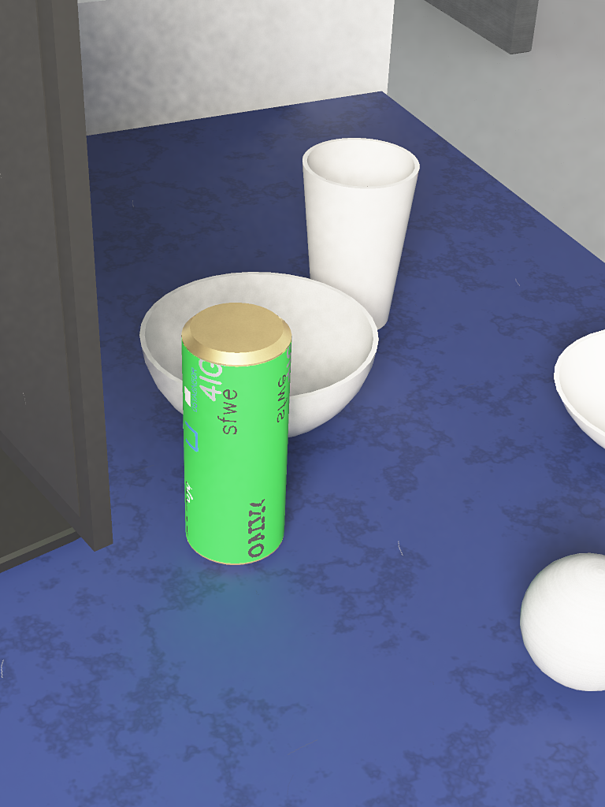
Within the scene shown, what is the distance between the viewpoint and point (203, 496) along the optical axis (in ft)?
2.123

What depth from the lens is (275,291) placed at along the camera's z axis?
81.5 centimetres

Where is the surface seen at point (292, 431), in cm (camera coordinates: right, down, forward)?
(-0.6, 1.6, 72.9)

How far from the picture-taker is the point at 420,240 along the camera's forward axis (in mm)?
971

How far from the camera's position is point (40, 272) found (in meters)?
0.426

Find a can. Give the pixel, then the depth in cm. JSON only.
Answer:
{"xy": [235, 431], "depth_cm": 61.7}

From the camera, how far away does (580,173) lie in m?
2.565

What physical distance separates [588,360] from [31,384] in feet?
1.428

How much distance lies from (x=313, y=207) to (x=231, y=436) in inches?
9.57

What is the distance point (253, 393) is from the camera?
606mm

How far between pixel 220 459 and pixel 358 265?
23.9 centimetres

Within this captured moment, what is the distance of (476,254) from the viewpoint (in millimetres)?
956

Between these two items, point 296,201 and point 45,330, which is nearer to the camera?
point 45,330

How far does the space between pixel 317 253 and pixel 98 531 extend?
397 millimetres

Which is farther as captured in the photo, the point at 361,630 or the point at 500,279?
the point at 500,279

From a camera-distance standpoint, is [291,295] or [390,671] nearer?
[390,671]

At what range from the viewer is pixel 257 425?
0.618m

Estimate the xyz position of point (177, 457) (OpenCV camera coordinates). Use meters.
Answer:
(-0.073, 0.031, 0.745)
